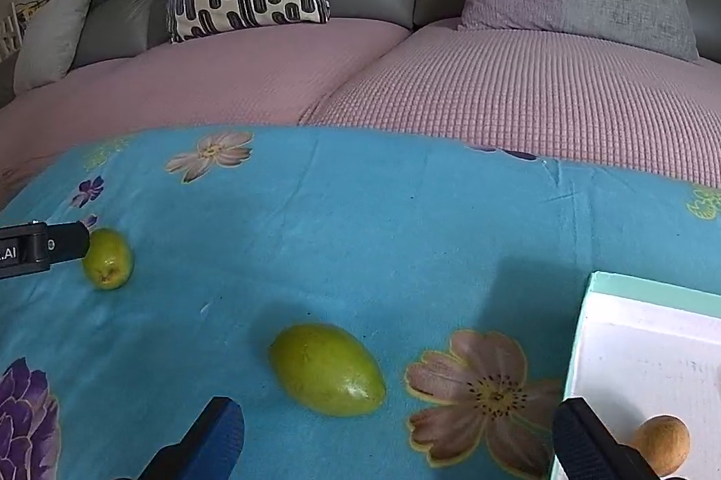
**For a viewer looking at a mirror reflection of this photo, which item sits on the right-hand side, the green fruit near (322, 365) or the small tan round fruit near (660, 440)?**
The green fruit

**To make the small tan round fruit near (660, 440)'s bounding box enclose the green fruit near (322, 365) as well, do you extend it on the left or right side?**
Left

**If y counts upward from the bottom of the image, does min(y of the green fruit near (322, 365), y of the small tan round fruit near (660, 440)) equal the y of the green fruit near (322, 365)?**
No

